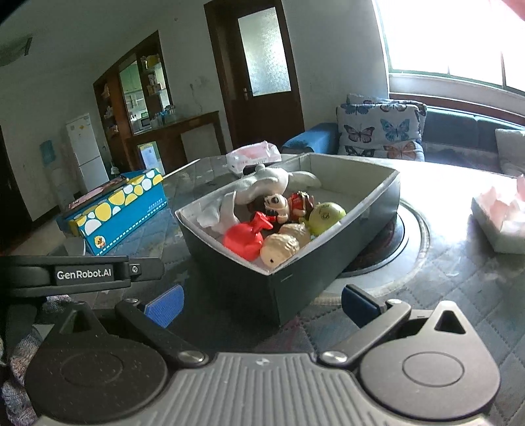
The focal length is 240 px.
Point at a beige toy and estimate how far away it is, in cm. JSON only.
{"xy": [279, 247], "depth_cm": 25.3}
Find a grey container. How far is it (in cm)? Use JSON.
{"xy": [314, 261], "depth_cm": 20.6}
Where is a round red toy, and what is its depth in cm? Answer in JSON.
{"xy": [243, 238], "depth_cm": 27.4}
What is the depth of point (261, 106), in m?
2.322
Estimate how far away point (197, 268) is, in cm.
31.3
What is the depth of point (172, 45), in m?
2.145
